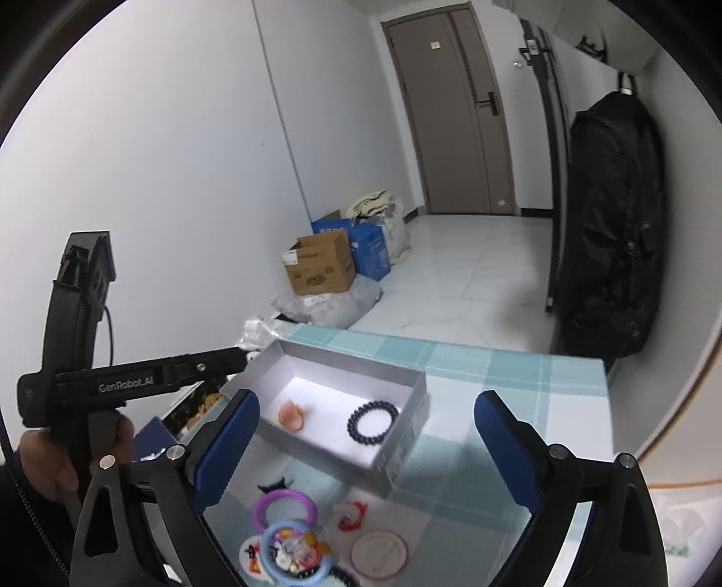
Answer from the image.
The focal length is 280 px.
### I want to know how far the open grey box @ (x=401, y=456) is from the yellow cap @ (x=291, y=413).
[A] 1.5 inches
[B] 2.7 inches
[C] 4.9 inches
[C] 4.9 inches

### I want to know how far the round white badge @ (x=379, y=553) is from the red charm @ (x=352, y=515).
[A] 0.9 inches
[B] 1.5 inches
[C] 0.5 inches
[B] 1.5 inches

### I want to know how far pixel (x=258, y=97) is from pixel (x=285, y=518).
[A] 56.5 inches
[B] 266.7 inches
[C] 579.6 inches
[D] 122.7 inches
[A] 56.5 inches

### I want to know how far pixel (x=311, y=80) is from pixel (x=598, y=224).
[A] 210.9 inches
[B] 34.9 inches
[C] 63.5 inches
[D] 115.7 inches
[C] 63.5 inches

